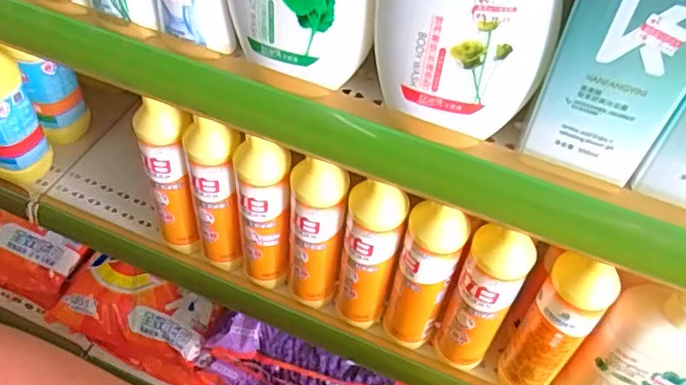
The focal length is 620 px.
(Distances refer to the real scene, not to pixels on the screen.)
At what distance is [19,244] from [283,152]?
0.626 metres

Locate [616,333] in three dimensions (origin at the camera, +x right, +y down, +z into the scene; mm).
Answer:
(233, 120, 525)

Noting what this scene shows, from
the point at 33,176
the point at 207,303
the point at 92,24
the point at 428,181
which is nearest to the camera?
the point at 428,181

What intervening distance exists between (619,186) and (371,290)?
0.281 m

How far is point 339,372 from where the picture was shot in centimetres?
84.0

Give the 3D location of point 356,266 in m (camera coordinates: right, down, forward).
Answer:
(0.013, 0.070, 0.586)

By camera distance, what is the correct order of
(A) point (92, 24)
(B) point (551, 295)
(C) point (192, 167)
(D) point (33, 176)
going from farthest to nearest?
1. (D) point (33, 176)
2. (C) point (192, 167)
3. (B) point (551, 295)
4. (A) point (92, 24)

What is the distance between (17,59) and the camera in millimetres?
678

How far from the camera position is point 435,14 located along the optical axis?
0.356 meters

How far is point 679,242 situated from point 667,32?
14.4cm

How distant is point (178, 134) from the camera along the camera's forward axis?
1.922 ft

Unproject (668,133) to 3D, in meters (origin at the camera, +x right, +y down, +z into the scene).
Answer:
(0.192, -0.035, 0.364)

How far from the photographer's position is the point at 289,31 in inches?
16.01

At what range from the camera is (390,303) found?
2.045ft

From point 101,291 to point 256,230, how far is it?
1.531 ft

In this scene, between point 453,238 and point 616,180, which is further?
point 453,238

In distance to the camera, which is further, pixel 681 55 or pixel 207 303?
pixel 207 303

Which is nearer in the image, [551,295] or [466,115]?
[466,115]

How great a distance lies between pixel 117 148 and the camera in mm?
887

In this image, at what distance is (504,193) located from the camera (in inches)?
16.51

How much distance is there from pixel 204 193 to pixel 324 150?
0.202 metres

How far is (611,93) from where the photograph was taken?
356 mm

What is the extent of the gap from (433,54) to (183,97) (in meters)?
0.200
